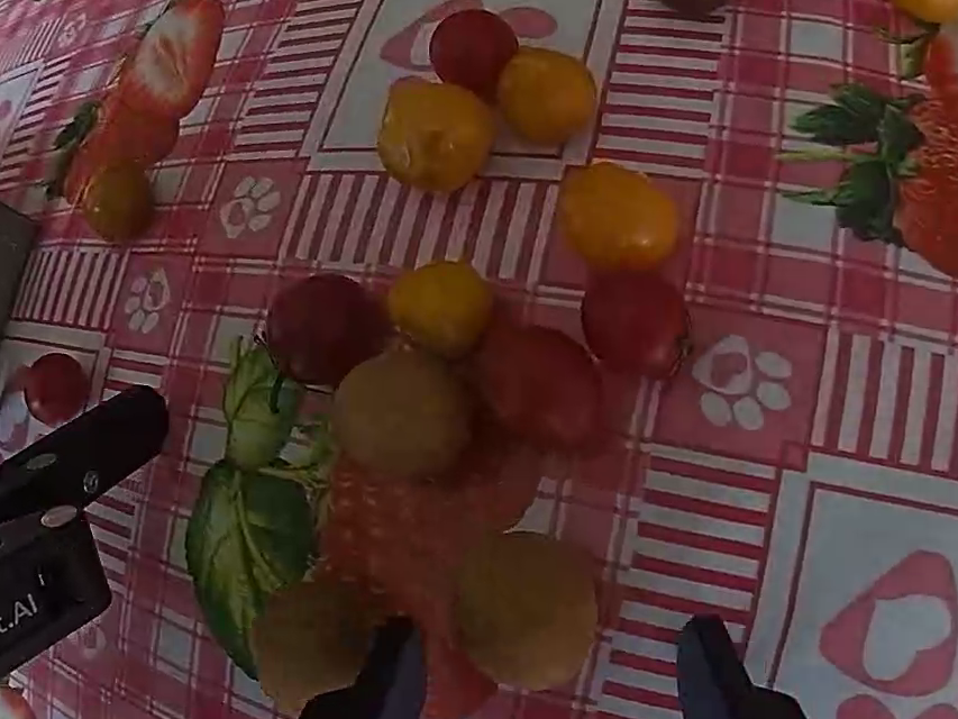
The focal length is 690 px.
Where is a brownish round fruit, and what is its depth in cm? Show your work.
Position in the image: (528, 611)
Edge pixels: (519, 689), (533, 533)
Span in the image = √((533 - 519)² + (689 - 533)²) = 157 px
Physical span ≈ 2.7 cm
Distance = focal length · physical span / span in the image = 690 · 2.7 / 157 = 11.9 cm
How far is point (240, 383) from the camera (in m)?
0.155
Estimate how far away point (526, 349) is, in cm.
12.3
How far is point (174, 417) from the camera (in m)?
0.160
